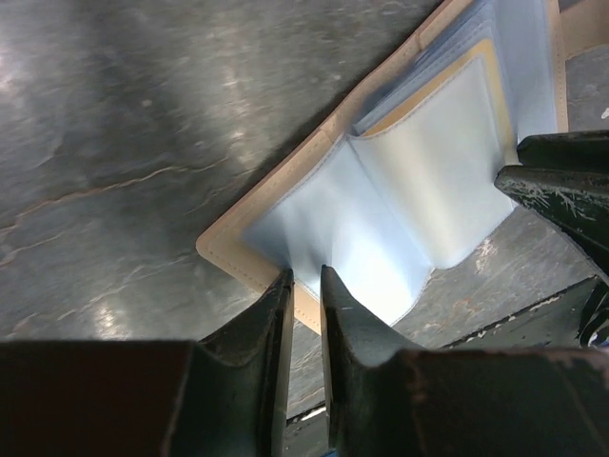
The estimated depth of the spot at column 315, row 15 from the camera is 106 mm.
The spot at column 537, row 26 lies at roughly 141 mm from the camera.
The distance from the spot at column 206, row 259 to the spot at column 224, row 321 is 33 mm.
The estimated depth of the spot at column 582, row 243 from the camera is 142 mm.
